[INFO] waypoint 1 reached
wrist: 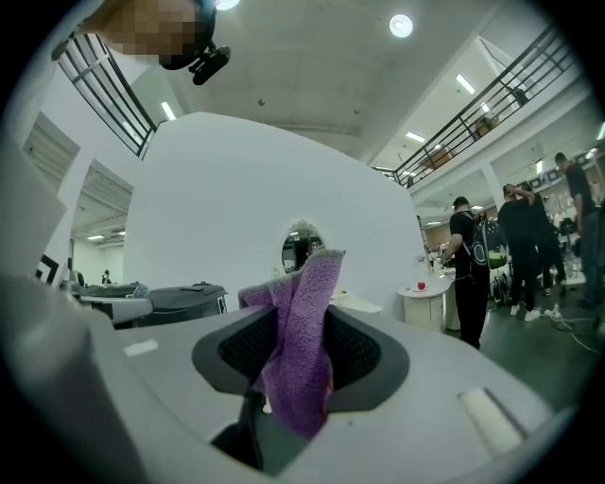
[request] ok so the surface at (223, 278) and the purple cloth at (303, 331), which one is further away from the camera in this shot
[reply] surface at (223, 278)
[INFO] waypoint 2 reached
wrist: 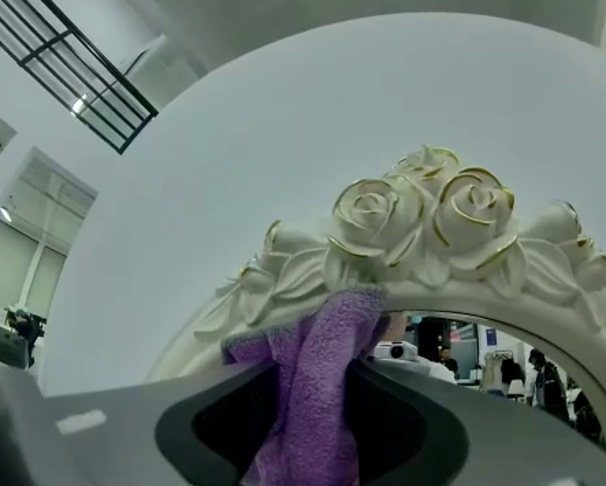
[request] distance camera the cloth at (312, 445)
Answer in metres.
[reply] 0.07
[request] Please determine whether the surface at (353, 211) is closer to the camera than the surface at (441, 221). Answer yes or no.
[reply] No
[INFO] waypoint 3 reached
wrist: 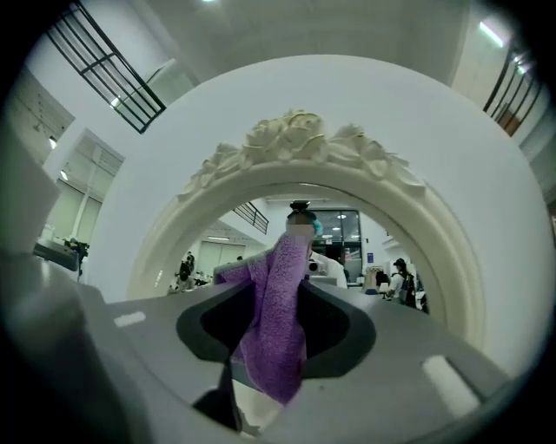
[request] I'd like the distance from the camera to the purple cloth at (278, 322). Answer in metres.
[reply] 0.08
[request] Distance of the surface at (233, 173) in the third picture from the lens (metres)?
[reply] 0.16
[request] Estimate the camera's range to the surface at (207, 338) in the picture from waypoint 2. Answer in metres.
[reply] 0.13
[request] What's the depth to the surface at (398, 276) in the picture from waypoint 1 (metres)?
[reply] 1.54
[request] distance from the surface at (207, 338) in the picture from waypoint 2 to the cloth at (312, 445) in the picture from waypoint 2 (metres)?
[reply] 0.10
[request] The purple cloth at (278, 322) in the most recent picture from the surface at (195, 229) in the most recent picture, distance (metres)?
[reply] 0.18
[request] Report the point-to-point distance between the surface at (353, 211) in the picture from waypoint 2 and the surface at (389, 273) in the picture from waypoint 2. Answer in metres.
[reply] 0.04
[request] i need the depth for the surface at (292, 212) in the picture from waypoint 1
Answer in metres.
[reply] 1.48
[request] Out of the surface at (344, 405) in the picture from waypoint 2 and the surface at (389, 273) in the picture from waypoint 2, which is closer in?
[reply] surface at (344, 405) in the picture from waypoint 2
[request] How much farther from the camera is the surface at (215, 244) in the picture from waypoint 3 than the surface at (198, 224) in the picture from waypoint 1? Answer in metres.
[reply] 4.35
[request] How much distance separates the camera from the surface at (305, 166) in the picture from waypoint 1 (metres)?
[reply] 1.64
